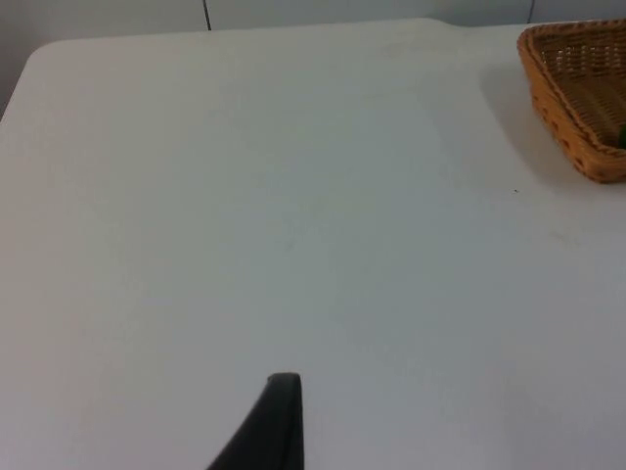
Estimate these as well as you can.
the surface at 350,186 distance to camera	56 centimetres
sensor-to-surface at 8,222 distance	53 centimetres
the surface at 545,353 observed depth	44 centimetres
camera range to the surface at 569,285	48 centimetres
Euclidean distance the surface at 569,285 to the surface at 8,222	48 centimetres
